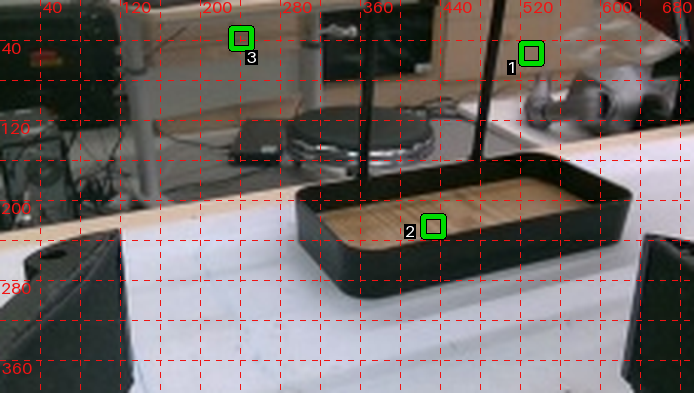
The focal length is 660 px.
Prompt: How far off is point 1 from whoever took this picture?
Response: Looks like 314 centimeters.

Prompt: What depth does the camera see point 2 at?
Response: 43 centimeters from the camera.

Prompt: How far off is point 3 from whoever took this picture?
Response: Approximately 245 centimeters.

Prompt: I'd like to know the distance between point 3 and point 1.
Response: Estimated: 141 centimeters.

